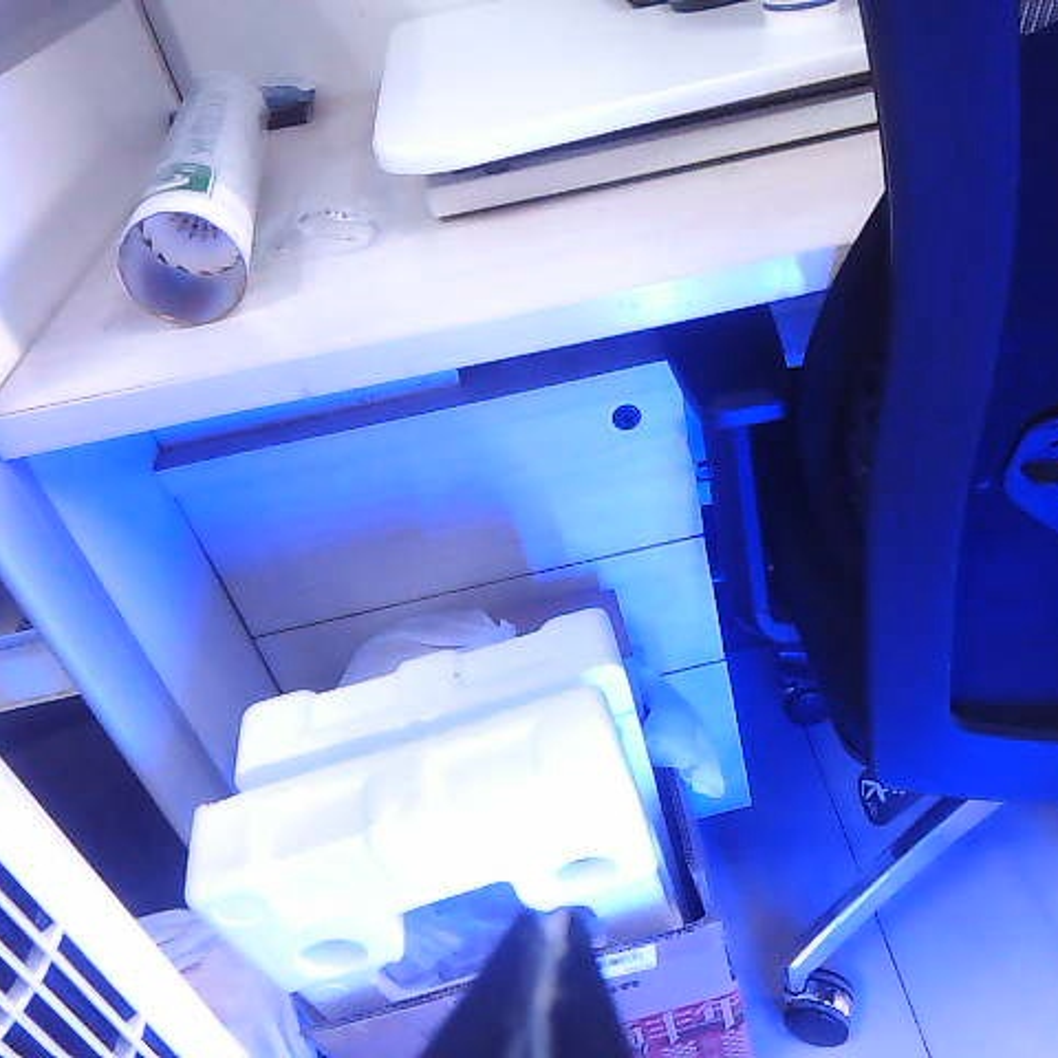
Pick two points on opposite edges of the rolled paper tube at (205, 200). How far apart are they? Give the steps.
Actual span ≈ 6.1 cm
Edge pixels: (147, 191), (256, 208)
Span in the image = √((256 − 147)² + (208 − 191)²) = 110 px
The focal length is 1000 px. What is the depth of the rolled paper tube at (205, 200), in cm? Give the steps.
Distance = focal length × actual span / span in the image = 1000 × 6.1 / 110 = 55.5 cm
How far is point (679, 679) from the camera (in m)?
0.946
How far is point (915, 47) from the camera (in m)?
0.356
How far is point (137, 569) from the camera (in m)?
0.627
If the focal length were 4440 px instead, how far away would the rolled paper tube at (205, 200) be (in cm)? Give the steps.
Distance = focal length × actual span / span in the image = 4440 × 6.1 / 110 = 246.2 cm
